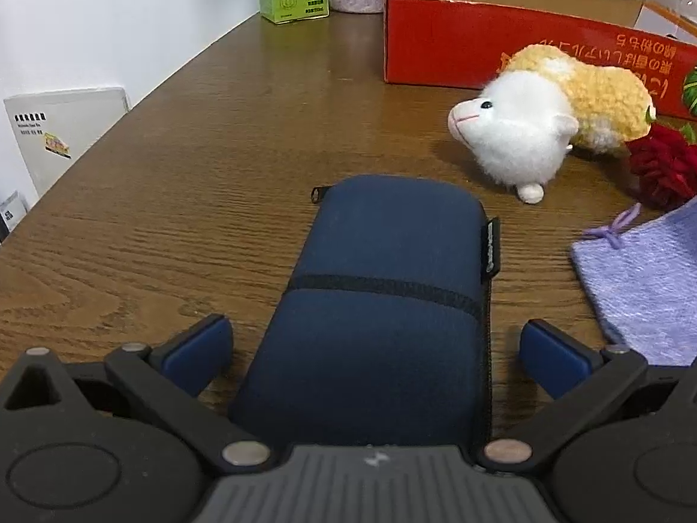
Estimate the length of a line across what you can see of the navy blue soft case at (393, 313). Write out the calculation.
Actual size ≈ 6.8 cm
Endpoints: (277, 308), (488, 318)
Size in the image = sqrt((488 - 277)^2 + (318 - 308)^2) = 211 px
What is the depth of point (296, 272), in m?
0.148
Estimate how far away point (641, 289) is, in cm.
16.4
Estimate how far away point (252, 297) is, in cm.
17.1
